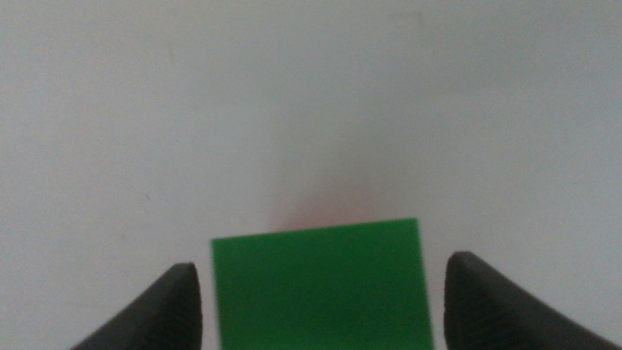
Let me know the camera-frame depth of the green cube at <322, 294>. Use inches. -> 4.9 in
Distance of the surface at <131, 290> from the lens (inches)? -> 8.3 in
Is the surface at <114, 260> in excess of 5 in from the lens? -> Yep
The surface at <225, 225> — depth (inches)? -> 8.4 in
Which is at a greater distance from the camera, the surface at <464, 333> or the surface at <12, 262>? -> The surface at <12, 262>
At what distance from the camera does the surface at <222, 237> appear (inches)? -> 8.3 in
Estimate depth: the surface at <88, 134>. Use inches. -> 8.6 in
